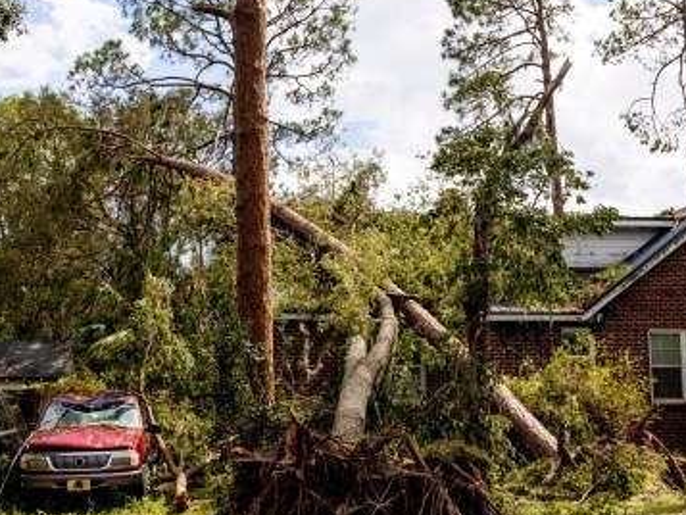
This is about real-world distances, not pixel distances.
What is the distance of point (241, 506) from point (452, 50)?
23.0 m

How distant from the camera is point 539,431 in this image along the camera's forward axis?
1544 cm

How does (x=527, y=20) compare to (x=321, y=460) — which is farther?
(x=527, y=20)

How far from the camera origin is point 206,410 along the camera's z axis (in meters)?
15.4

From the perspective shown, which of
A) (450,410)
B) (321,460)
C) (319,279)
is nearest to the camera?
(321,460)

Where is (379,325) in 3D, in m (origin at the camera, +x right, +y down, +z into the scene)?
(0.59, 1.09, 16.17)

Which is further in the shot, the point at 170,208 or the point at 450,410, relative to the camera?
the point at 170,208

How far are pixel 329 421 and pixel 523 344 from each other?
30.9 ft

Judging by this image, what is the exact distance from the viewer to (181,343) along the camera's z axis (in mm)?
16115

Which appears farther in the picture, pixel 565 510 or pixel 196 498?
pixel 196 498

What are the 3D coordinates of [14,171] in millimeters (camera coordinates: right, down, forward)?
(-9062, -2368, 28032)

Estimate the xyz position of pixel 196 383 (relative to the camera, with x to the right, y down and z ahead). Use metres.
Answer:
(-2.23, 1.92, 15.59)

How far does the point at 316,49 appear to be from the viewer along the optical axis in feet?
93.9

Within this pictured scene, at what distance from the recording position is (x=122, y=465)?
14.0 m

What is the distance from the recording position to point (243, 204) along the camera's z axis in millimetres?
14839

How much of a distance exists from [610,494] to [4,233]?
29.6m

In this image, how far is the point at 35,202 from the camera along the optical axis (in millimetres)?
34505

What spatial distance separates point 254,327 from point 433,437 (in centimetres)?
304

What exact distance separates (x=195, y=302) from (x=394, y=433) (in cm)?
741

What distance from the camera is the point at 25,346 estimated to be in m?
29.9

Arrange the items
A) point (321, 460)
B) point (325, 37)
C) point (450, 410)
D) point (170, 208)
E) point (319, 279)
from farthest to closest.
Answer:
point (325, 37) → point (170, 208) → point (319, 279) → point (450, 410) → point (321, 460)

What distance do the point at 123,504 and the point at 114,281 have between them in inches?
629

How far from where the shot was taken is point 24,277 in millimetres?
34525
